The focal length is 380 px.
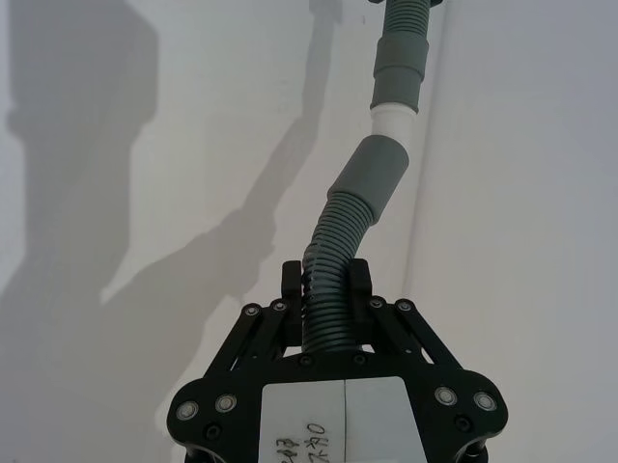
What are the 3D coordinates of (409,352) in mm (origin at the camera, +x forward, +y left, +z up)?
(127, -33, -41)

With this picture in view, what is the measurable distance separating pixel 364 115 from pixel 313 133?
2.16 inches

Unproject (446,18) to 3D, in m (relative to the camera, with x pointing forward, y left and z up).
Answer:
(0.345, -0.124, 0.195)

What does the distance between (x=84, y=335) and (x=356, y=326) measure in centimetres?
11.3

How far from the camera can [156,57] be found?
0.532 ft

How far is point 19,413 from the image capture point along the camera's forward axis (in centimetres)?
14.3

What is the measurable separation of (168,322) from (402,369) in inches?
4.66

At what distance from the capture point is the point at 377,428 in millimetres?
96

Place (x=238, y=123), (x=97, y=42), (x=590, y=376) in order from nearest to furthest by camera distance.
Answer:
(x=97, y=42)
(x=238, y=123)
(x=590, y=376)

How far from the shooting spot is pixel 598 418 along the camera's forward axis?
38.1 centimetres

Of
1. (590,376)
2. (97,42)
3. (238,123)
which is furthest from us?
(590,376)

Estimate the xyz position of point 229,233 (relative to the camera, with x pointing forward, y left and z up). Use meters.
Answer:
(0.198, 0.043, -0.001)

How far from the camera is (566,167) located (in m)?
0.413

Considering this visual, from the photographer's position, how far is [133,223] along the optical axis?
0.165 m

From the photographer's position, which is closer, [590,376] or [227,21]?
[227,21]

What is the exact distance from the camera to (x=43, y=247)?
5.66 inches

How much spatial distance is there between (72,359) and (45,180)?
0.240 feet

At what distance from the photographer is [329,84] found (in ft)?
0.789

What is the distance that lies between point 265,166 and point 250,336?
0.102 meters

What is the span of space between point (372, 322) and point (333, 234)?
0.137 ft

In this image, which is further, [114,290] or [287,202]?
[287,202]

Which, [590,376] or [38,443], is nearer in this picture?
[38,443]

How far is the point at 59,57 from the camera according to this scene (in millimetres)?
140
